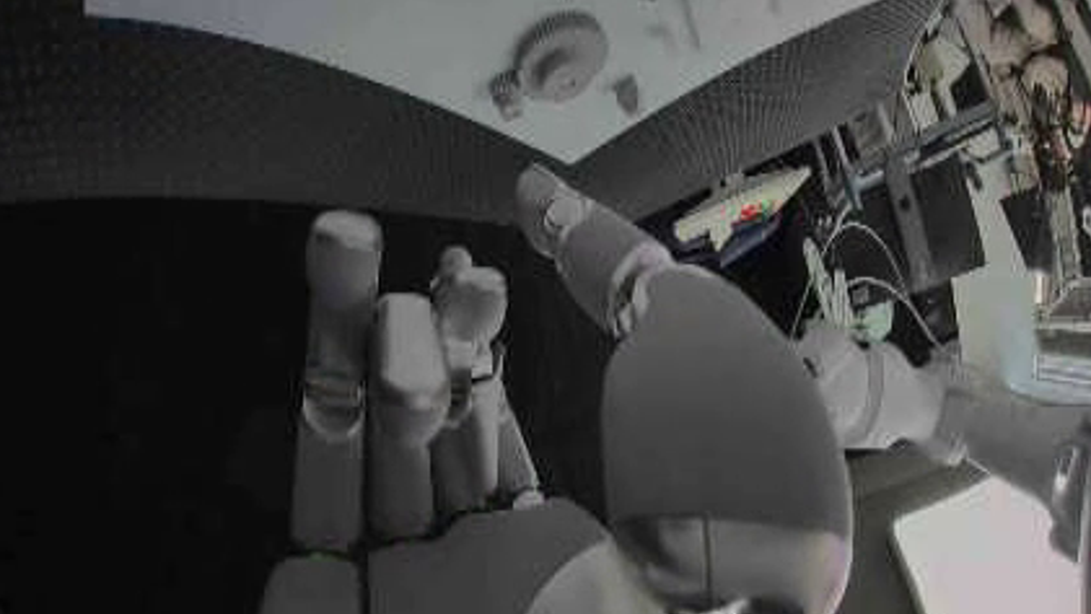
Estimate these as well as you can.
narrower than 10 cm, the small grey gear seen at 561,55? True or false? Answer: True
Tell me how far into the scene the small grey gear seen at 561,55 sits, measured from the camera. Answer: About 0.187 m
